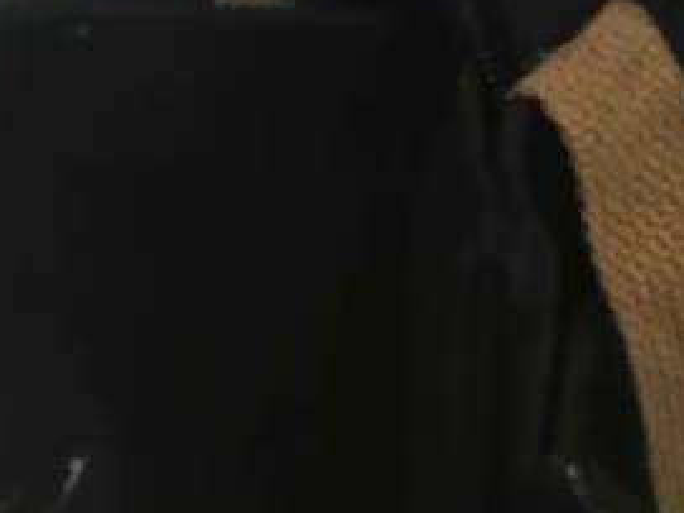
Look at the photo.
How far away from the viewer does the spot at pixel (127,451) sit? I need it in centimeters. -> 20.5
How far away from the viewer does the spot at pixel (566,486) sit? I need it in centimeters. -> 11.1
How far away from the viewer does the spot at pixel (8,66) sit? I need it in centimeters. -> 18.3
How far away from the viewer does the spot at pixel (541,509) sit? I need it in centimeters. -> 11.3
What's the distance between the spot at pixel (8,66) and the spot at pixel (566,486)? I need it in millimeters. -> 112
